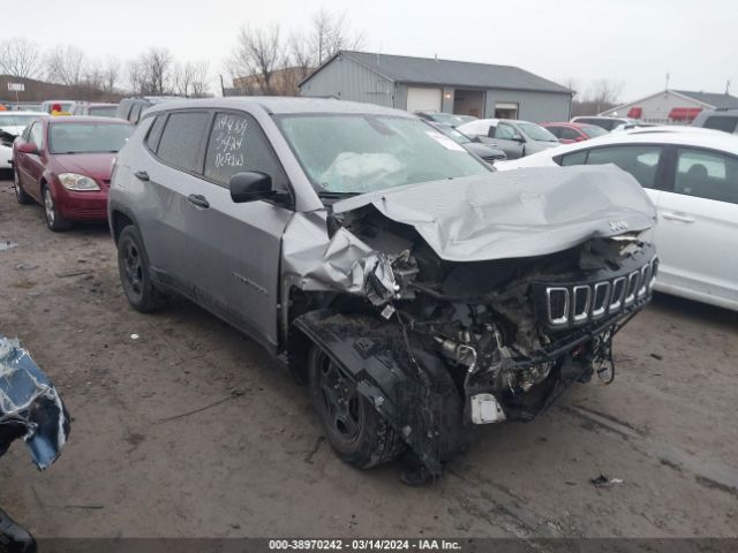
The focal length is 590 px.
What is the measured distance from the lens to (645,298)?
122 inches

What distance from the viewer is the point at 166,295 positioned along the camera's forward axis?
517 centimetres

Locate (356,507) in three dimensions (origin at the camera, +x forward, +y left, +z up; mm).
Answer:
(2826, 58, -1098)

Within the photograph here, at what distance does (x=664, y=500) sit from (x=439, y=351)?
1.34 meters

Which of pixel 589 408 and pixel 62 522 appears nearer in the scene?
pixel 62 522

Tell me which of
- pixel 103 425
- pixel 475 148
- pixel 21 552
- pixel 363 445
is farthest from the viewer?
pixel 475 148

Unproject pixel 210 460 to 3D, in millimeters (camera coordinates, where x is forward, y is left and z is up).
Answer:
(3197, 852, -988)

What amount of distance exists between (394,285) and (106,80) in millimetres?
56185

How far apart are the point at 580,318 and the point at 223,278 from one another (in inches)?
87.1

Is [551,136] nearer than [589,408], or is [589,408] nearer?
[589,408]

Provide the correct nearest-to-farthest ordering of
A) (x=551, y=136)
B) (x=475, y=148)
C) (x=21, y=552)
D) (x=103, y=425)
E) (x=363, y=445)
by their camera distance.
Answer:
(x=21, y=552)
(x=363, y=445)
(x=103, y=425)
(x=475, y=148)
(x=551, y=136)

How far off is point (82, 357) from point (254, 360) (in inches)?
50.6

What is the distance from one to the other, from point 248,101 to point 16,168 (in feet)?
26.9

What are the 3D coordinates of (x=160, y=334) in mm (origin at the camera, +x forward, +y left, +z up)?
(4848, 1696, -474)

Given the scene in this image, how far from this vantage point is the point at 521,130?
14531 millimetres

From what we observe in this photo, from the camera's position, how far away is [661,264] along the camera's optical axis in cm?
522

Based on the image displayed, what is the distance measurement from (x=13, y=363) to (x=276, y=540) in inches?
51.7

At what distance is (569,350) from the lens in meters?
2.83

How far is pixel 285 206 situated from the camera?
327cm

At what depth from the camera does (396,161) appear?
3709 mm

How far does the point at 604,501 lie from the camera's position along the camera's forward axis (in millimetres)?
2867

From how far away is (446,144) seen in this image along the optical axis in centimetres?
421
